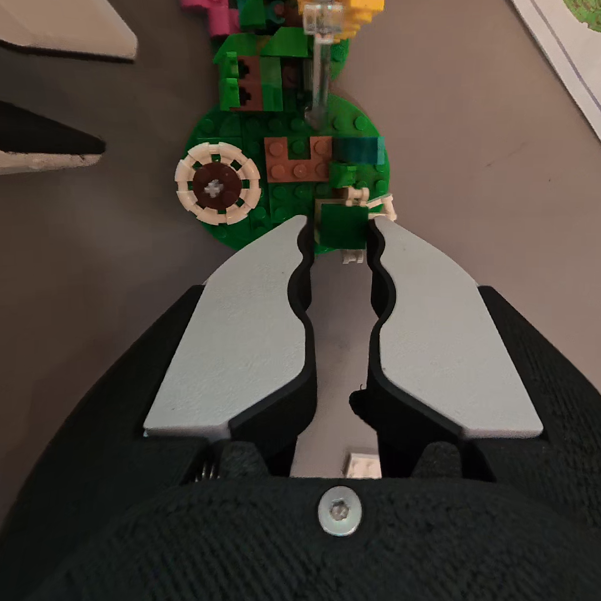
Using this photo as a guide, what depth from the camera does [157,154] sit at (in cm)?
14.5

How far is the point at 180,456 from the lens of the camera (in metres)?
0.067

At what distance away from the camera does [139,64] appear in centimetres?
13.1

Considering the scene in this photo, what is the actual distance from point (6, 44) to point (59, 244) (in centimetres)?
10.1

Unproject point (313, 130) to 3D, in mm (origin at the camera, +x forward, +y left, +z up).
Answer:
(130, -5, 62)

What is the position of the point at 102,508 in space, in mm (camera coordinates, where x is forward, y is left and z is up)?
(62, 27, -28)

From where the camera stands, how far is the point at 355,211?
0.133m

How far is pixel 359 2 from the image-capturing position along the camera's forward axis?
74mm

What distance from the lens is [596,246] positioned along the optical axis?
0.537ft

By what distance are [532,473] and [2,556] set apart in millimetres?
73

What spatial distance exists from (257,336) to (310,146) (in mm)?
79

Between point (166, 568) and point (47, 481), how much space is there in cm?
2.6

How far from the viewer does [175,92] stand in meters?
0.135

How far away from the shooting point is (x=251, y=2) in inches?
4.01

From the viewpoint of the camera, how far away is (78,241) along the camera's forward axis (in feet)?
0.524

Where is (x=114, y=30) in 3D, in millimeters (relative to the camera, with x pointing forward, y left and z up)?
(78, 39, 58)
